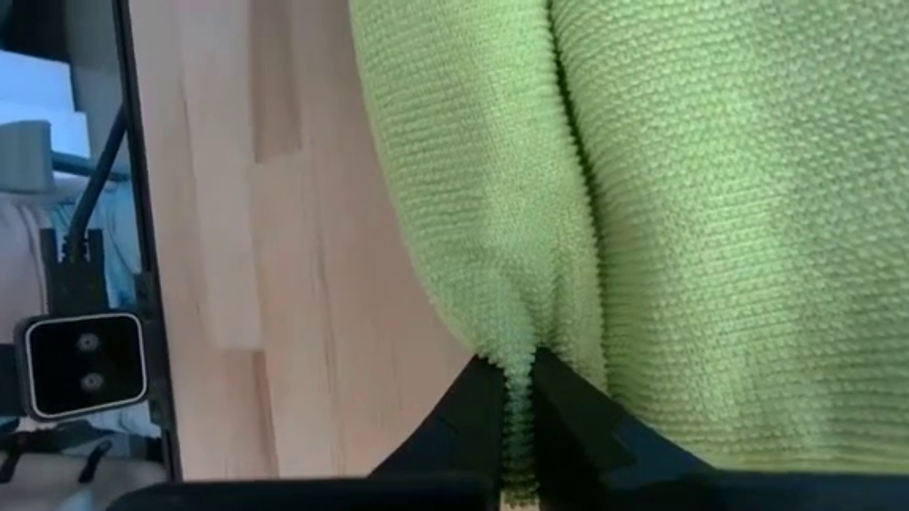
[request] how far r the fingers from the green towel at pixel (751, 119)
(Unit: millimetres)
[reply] Approximately 66 millimetres
